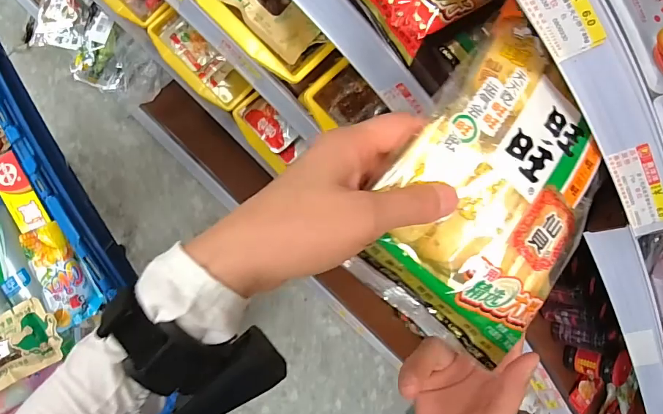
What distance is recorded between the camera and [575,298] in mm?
512

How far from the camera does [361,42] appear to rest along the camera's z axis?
0.331 metres

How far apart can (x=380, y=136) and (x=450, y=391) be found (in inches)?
7.20

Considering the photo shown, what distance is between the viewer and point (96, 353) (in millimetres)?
178

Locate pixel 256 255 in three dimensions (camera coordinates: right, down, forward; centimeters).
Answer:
(-3.1, 2.0, 18.7)

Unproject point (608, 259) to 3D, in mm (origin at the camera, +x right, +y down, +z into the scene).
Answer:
(225, 37, 311)

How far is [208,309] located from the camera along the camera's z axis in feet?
0.614

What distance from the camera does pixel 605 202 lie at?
291 millimetres

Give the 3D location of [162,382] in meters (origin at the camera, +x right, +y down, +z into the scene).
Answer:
(-0.079, 0.082, 0.190)

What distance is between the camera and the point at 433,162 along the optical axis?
8.96 inches

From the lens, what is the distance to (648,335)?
1.115 ft

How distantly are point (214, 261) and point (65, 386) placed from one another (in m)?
0.097

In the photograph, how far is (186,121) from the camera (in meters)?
0.857

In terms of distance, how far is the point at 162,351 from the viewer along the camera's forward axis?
0.183 meters
